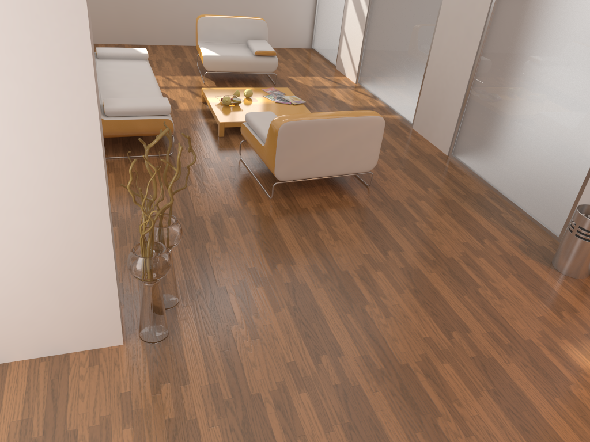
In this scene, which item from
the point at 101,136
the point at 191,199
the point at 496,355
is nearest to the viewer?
the point at 101,136

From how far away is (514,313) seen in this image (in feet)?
10.2

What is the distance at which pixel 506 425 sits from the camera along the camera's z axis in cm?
240

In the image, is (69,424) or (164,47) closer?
(69,424)

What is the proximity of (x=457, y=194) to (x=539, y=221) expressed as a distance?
0.67m

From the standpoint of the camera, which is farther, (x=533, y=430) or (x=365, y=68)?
(x=365, y=68)

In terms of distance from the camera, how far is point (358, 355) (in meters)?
2.68

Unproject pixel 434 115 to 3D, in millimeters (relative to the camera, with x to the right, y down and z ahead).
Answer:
(1424, -1076, 5231)

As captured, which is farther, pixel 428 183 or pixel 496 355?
pixel 428 183

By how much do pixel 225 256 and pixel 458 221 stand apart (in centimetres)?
187

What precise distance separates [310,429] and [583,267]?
89.8 inches

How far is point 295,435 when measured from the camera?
2242 mm

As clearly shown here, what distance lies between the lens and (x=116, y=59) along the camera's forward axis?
5.48 metres

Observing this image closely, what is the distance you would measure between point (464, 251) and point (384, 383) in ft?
4.75

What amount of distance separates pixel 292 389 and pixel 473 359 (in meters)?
1.01

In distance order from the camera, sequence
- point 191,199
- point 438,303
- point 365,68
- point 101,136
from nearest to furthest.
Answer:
1. point 101,136
2. point 438,303
3. point 191,199
4. point 365,68

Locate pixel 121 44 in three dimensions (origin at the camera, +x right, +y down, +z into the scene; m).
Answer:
(-2.49, -2.54, 7.34)

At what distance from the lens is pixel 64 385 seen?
92.1 inches

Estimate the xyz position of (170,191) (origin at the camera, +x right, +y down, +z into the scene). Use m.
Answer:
(-0.56, -0.13, 2.29)

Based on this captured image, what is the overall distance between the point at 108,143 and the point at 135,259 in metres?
2.55

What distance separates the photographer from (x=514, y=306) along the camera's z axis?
316cm

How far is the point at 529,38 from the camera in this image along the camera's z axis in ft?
13.1

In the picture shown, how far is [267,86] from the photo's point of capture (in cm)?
639
